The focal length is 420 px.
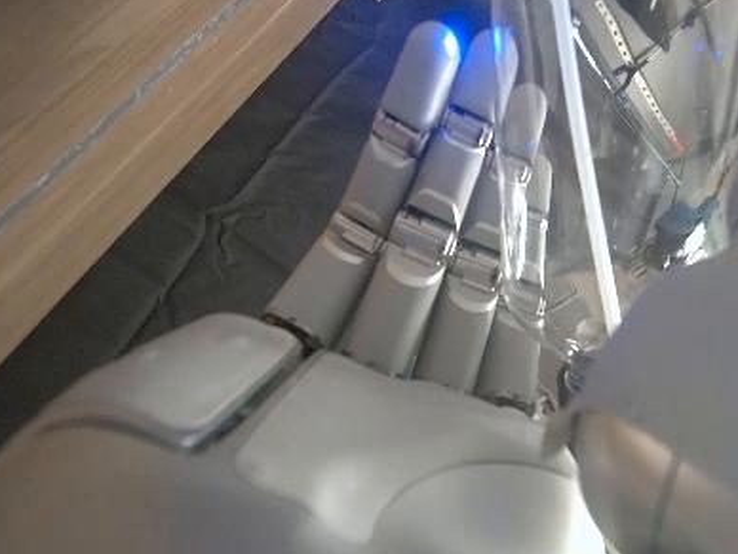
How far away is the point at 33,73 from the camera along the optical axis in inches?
11.76

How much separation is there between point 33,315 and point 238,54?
14.06 inches

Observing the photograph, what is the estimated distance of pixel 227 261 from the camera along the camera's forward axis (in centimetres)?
69.3

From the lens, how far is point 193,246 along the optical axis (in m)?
0.680

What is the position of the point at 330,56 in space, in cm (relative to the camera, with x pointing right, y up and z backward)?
(-5.7, 35.5, -78.3)

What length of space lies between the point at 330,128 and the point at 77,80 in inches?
18.14

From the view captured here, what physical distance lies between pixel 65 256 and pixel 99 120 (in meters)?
0.195

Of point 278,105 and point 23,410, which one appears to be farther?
point 278,105

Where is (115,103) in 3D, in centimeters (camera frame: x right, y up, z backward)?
(-19.1, 12.6, -39.7)

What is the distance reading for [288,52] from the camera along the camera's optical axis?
0.744 meters

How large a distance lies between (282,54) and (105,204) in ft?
1.121

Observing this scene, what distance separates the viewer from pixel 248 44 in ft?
1.826

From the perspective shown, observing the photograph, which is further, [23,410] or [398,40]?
[398,40]

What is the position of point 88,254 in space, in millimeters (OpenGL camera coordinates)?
(-315, 23, -594)

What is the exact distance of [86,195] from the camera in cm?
47.4

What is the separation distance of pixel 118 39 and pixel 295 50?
0.470m

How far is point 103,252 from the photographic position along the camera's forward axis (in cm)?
63.6

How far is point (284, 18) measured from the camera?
60.8 centimetres

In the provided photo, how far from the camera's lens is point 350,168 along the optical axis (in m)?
0.767

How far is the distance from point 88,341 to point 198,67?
1.169 ft
